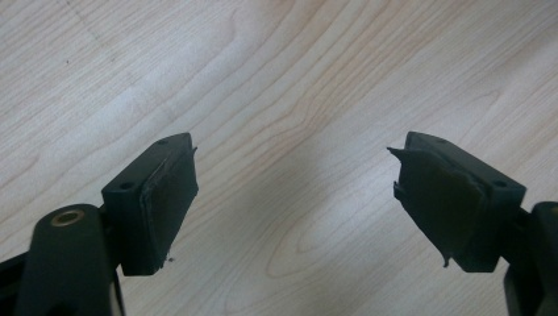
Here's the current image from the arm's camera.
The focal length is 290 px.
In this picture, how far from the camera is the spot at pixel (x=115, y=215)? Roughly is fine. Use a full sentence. The distance between the lens and the spot at pixel (x=115, y=215) is 7 centimeters.
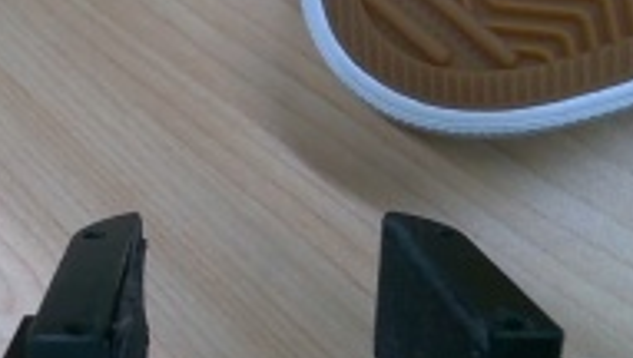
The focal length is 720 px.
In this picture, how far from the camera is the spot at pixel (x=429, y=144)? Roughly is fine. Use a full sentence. The distance between the lens and the spot at pixel (x=429, y=144) is 18 centimeters.
